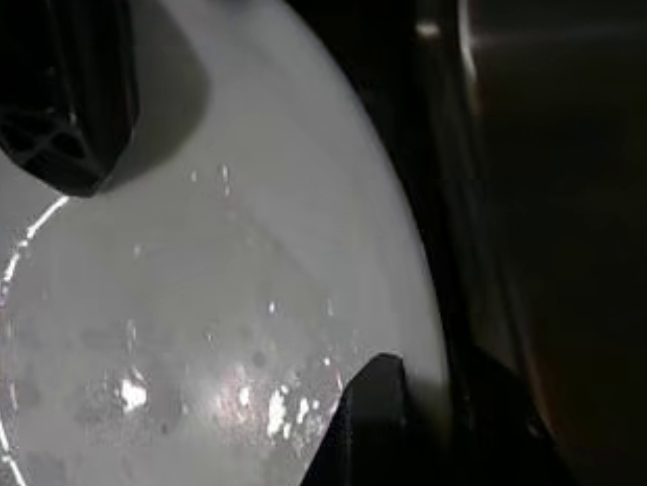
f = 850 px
I want the depth gap: how far behind pixel [289, 182] is pixel [136, 343]? No need to be exact. Use a full sentence.
Answer: With pixel [289, 182] set to zero depth, pixel [136, 343] sits at 3cm.
If I'm looking through this camera, how far away is pixel [234, 443]? No need to be exact. Use a full sentence.
Answer: From the viewpoint of this photo, pixel [234, 443] is 14cm away.
How far from the camera would you say pixel [101, 464] is? No need to be exact. Use a full sentence.
Answer: From the viewpoint of this photo, pixel [101, 464] is 15cm away.
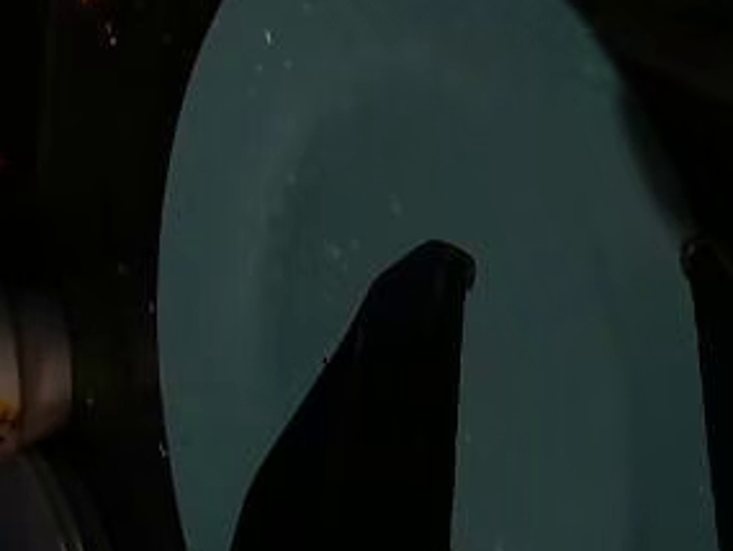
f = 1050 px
I want the depth gap: how far behind pixel [639, 222] is pixel [489, 119]? No need to be exact. Use a full sentence.
Answer: With pixel [639, 222] set to zero depth, pixel [489, 119] sits at 4cm.
If I'm looking through this camera, how far away is pixel [433, 145]? No need to be exact. Use a full sentence.
Answer: From the viewpoint of this photo, pixel [433, 145] is 21cm away.
How far from the camera would you say pixel [482, 145] is? No need to be exact. Use a full sentence.
Answer: From the viewpoint of this photo, pixel [482, 145] is 19cm away.
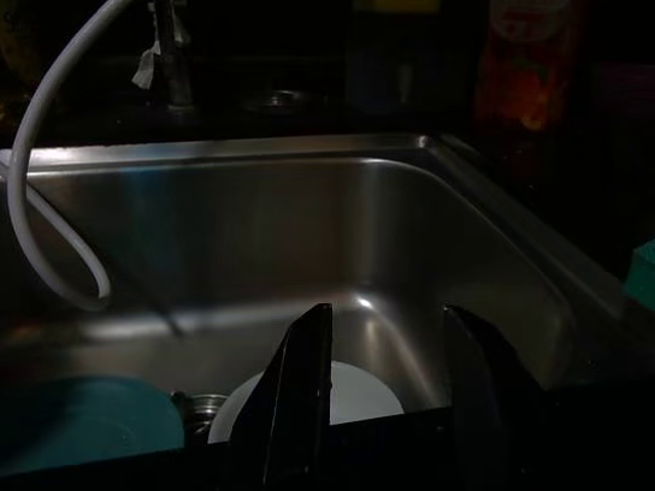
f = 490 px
I want the depth gap: how far behind pixel [627, 367] is pixel [0, 107]? No need to be exact. Use a full sentence.
Answer: With pixel [627, 367] set to zero depth, pixel [0, 107] sits at 21cm.
If I'm looking through this camera, how far away is pixel [166, 30]? No need to be exact. Use a full sentence.
Answer: From the viewpoint of this photo, pixel [166, 30] is 46cm away.
How far from the camera would you say pixel [12, 33] is? No need to be exact. Use a full sentence.
Answer: From the viewpoint of this photo, pixel [12, 33] is 45cm away.
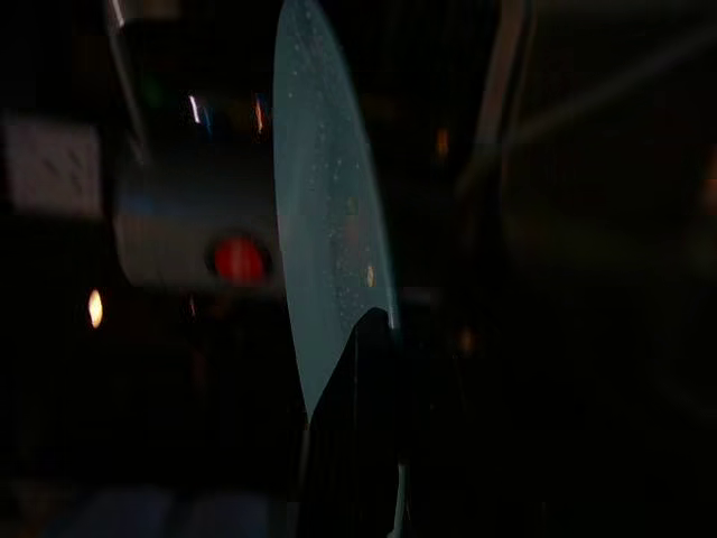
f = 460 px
I want the depth gap: how far behind pixel [297, 17] is pixel [163, 254]? No need to be exact. Use a full sentence.
Answer: With pixel [297, 17] set to zero depth, pixel [163, 254] sits at 16cm.
If I'm looking through this camera, how far away is pixel [324, 148]? No need to be exact. Use a full sentence.
Answer: From the viewpoint of this photo, pixel [324, 148] is 18cm away.
How far from the camera would you say pixel [392, 288] is? No need to be exact. Use a full sentence.
Answer: From the viewpoint of this photo, pixel [392, 288] is 9cm away.
